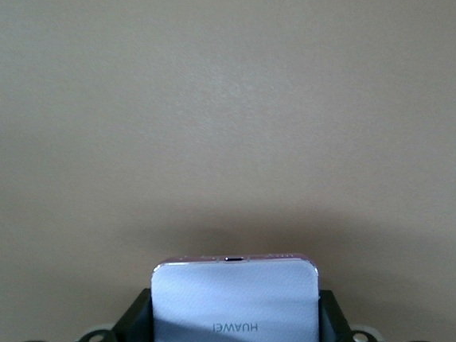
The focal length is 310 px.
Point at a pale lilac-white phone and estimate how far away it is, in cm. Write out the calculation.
Pixel: (239, 313)
Endpoints: (154, 314), (318, 312)
Apparent span = √((318 − 154)² + (314 − 312)²) = 164 px
True span ≈ 7.0 cm
Depth = focal length × true span ÷ apparent span = 310 × 7.0 ÷ 164 = 13.2 cm
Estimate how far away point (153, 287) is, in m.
0.131
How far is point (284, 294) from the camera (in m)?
0.130
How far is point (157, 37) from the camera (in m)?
0.189
